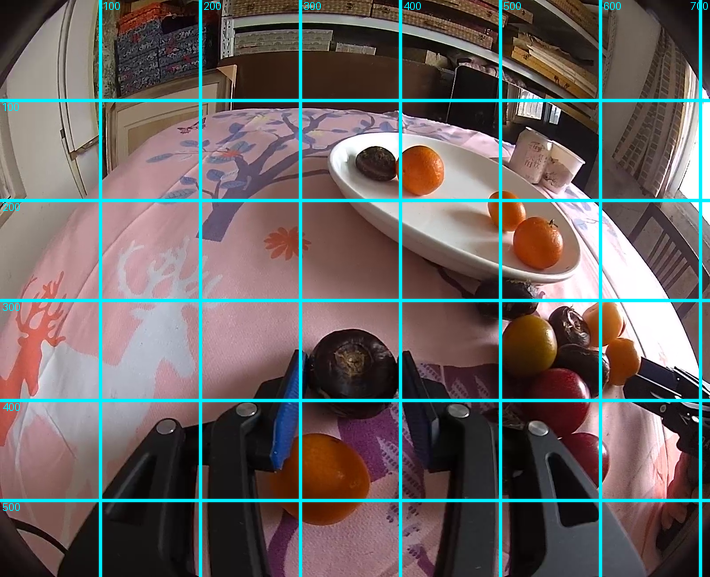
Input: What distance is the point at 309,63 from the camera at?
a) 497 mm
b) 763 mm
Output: b
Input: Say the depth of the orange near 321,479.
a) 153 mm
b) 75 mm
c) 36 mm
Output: b
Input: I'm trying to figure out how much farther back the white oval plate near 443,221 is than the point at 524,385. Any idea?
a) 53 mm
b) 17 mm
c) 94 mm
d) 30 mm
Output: c
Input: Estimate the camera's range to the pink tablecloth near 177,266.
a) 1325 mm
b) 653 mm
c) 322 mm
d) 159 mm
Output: d
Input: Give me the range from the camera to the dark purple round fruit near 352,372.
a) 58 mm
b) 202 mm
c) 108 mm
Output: c
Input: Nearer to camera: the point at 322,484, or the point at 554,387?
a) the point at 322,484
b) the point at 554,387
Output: a
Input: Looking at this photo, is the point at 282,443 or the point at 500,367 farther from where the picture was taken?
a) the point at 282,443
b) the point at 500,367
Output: b
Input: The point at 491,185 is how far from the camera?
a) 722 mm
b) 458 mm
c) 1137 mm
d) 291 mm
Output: d
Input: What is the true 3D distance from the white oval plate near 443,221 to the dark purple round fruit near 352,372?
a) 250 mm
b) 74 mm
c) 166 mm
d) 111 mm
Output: c
